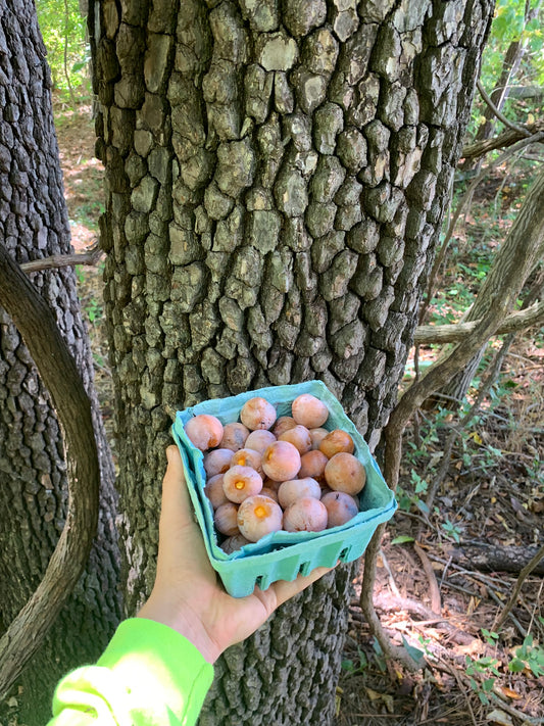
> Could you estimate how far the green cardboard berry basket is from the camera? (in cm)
42 cm
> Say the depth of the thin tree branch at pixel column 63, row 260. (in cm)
67 cm
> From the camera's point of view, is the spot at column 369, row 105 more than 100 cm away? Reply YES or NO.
NO
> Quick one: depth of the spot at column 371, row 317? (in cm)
51 cm
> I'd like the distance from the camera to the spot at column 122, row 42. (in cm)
45 cm
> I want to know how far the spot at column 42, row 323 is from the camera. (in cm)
60 cm
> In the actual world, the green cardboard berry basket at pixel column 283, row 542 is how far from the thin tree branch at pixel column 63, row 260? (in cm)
39 cm
